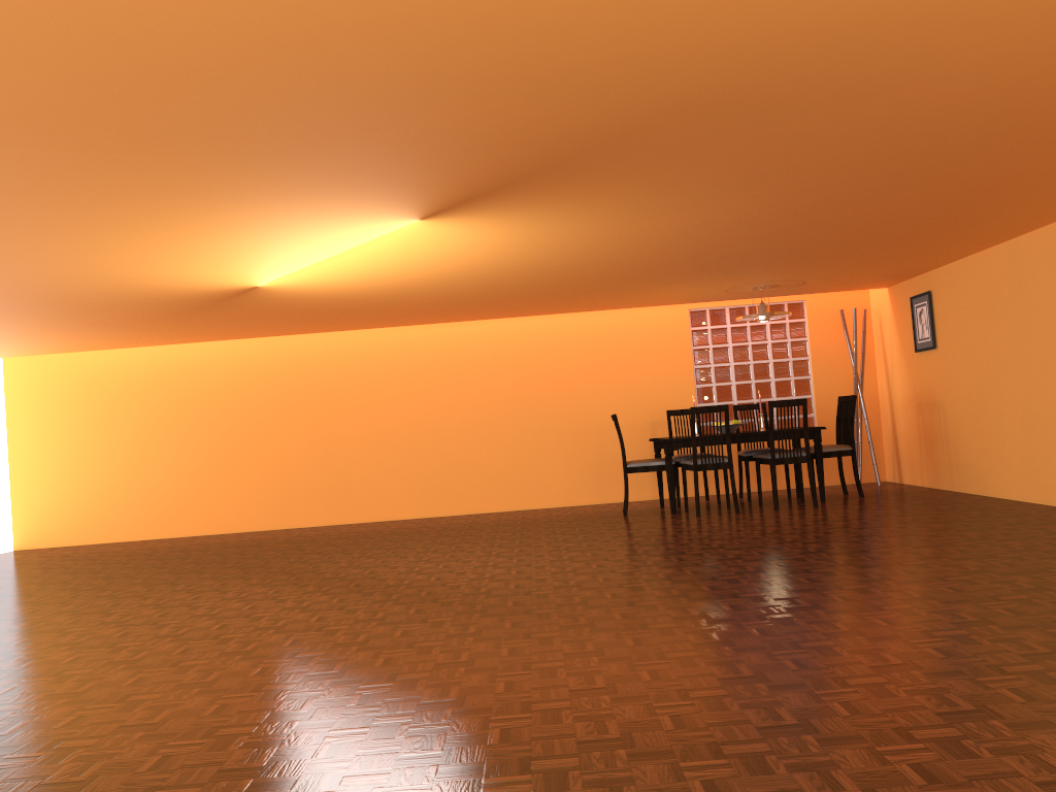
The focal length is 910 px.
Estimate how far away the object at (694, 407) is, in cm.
720.6
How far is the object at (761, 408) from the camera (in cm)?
729.1
